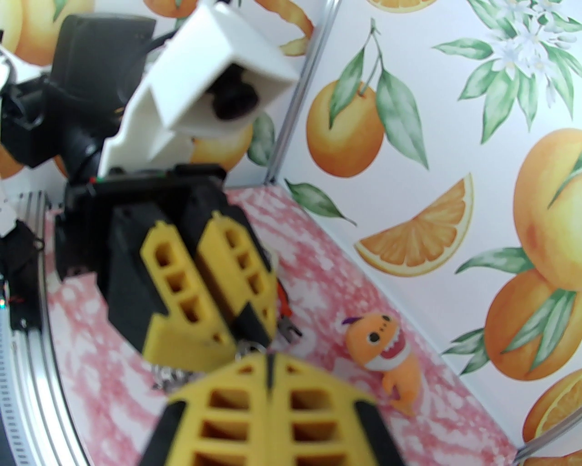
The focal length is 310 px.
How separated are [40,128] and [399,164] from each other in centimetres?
68.3

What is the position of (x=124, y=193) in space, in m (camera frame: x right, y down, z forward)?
(-0.064, -0.011, 0.119)

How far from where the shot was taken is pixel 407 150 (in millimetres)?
635

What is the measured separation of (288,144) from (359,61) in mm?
363

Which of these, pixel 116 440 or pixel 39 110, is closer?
pixel 39 110

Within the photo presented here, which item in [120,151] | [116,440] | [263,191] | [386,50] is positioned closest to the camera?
[120,151]

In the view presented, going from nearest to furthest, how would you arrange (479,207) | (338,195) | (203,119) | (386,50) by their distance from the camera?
(203,119) < (479,207) < (386,50) < (338,195)

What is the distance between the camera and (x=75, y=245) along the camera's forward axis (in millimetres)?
115

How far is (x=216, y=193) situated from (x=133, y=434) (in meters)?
0.380

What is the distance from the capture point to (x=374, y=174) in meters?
0.717

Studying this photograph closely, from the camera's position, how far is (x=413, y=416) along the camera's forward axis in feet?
1.405

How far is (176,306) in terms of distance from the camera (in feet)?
0.341

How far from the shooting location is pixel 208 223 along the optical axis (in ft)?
0.462

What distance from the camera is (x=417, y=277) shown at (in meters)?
0.646

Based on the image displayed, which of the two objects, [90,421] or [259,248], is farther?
[90,421]

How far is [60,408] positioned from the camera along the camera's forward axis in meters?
0.278

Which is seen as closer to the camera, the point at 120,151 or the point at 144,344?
the point at 144,344

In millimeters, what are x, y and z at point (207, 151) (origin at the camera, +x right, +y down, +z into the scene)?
(-189, -196, 846)

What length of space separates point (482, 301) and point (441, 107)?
16.79 inches

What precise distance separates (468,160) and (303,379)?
61.7cm

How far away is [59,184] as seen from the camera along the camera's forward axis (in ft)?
2.074

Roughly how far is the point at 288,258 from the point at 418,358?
1.264 feet

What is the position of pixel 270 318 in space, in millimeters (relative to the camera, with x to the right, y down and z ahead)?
(-1, 44, 133)
